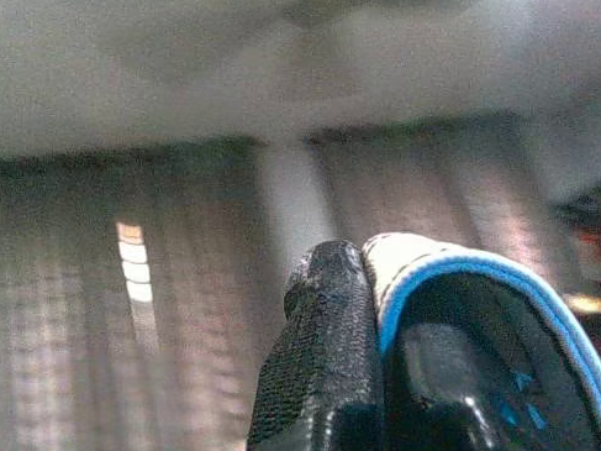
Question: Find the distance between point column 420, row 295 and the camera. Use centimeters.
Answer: Approximately 7.4 centimeters

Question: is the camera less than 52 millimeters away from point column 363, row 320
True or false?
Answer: False

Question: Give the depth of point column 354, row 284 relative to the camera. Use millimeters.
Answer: Approximately 76 millimeters

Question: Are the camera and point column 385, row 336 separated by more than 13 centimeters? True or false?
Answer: False

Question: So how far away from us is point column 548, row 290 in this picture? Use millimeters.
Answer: Approximately 75 millimeters

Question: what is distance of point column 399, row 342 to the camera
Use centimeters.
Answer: Approximately 7.0 centimeters

